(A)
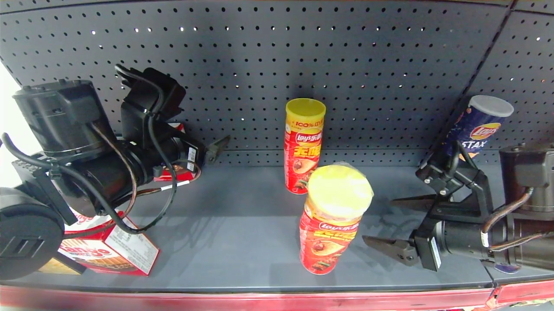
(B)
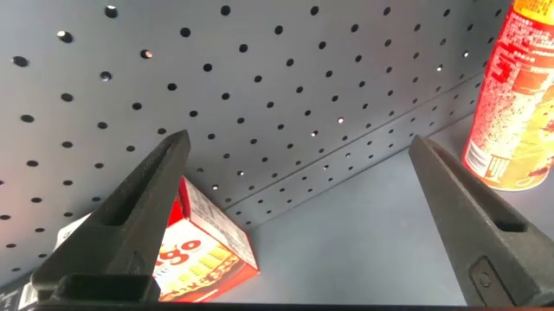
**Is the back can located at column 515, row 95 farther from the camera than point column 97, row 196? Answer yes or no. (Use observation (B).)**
No.

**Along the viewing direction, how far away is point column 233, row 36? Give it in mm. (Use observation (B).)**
165 mm.

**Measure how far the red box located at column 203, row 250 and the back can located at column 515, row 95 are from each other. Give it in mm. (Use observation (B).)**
241 mm.

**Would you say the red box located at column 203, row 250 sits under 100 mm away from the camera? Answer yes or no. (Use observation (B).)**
No.

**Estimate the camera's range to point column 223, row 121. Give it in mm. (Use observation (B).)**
205 mm.

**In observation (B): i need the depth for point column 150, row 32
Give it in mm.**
148 mm.

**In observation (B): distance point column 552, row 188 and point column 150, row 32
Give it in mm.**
342 mm.

